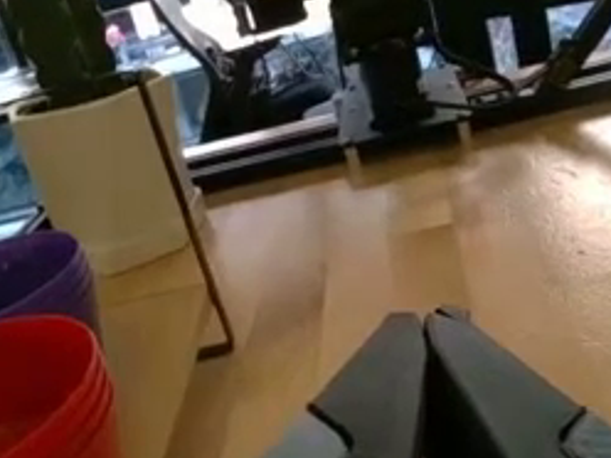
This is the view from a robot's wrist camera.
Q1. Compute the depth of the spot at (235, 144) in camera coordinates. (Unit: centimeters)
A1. 85.5 centimeters

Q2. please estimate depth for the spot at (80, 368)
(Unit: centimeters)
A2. 32.0 centimeters

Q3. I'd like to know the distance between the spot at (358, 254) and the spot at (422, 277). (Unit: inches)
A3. 2.8 inches

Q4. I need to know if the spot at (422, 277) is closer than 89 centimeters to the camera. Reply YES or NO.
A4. YES

